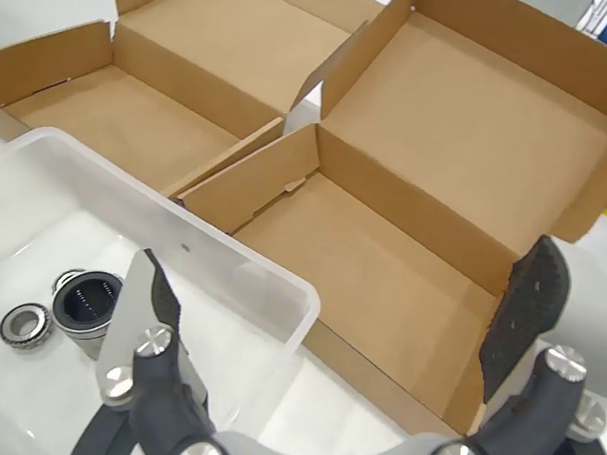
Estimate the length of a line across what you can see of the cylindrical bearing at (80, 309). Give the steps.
Real span ~ 5.2 cm
Opposite edges: (71, 338), (93, 271)
Apparent span = sqrt((93 - 71)**2 + (338 - 271)**2) = 71 px
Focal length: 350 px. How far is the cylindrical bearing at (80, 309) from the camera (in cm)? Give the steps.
Depth = focal length * real span / apparent span = 350 * 5.2 / 71 = 25.6 cm
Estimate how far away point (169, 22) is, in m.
0.489
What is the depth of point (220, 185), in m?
0.349
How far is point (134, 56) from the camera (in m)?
0.489
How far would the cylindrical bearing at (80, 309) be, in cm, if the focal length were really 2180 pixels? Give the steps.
Depth = focal length * real span / apparent span = 2180 * 5.2 / 71 = 159.7 cm
